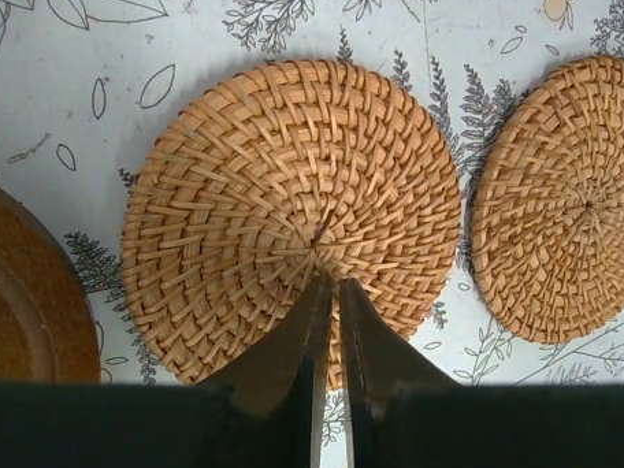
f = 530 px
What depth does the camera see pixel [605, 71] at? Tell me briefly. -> Depth: 17.5 centimetres.
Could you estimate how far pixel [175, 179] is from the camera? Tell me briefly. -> The depth is 12.8 centimetres.
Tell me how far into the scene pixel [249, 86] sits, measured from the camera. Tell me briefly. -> 12.9 centimetres, roughly.
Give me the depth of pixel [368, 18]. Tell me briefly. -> Roughly 14.2 centimetres from the viewpoint.
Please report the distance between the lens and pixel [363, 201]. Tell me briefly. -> Somewhere near 14.9 centimetres.
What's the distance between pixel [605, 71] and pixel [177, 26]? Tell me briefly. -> About 14.2 centimetres apart.
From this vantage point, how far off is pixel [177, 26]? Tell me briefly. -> About 12.5 centimetres from the camera.
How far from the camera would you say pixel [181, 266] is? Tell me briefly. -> 13.5 centimetres, roughly.
